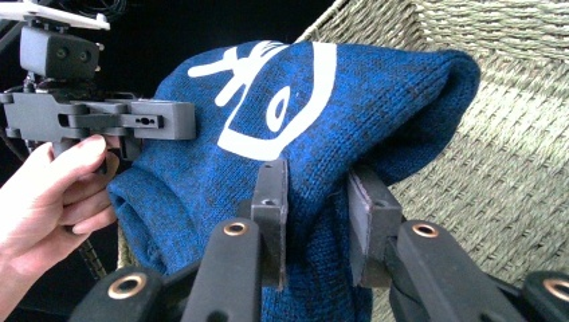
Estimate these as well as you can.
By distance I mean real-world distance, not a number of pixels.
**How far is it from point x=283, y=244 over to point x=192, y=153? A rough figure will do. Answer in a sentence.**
Going straight from point x=283, y=244 to point x=192, y=153 covers 5 inches.

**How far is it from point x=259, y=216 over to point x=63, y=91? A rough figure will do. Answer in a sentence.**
Going straight from point x=259, y=216 to point x=63, y=91 covers 8 inches.

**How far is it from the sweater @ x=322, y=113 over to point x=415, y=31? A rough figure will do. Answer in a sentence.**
Going straight from the sweater @ x=322, y=113 to point x=415, y=31 covers 12 inches.

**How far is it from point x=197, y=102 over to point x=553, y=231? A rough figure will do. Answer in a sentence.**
Going straight from point x=197, y=102 to point x=553, y=231 covers 10 inches.

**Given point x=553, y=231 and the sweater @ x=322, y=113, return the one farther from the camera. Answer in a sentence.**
Of point x=553, y=231 and the sweater @ x=322, y=113, the one with the larger depth is point x=553, y=231.

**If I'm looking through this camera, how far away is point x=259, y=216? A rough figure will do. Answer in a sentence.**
The camera sees point x=259, y=216 at a depth of 3 inches.

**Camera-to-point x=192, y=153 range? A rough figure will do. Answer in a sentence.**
The distance between the lens and point x=192, y=153 is 7 inches.

